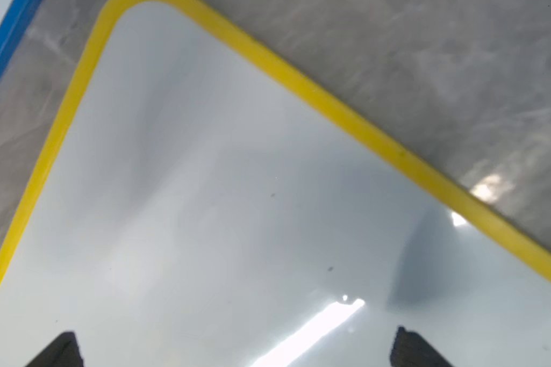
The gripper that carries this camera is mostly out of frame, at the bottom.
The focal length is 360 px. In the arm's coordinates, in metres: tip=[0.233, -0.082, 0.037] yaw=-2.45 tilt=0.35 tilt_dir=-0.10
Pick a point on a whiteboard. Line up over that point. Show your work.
Whiteboard: at (226, 220)
Spot straight below the gripper: (263, 289)
Error right in the picture ≈ -0.013 m
Error up in the picture ≈ 0.022 m
Picture right, in the arm's axes = (cos(yaw), sin(yaw)) = (cos(-2.45), sin(-2.45)) = (-0.770, -0.638)
Picture up, in the arm's axes = (-sin(yaw), cos(yaw)) = (0.638, -0.770)
Move = error right · picture right + error up · picture up = -0.013 · (-0.770, -0.638) + 0.022 · (0.638, -0.770) = (0.024, -0.009) m
Target = tip + move = (0.233, -0.082) + (0.024, -0.009) = (0.257, -0.091) m
Length of the move = √(0.024² + (-0.009)²) = 0.026 m
Lined up to begin with (within 0.02 m)? 0.026 ≥ 0.02, so no
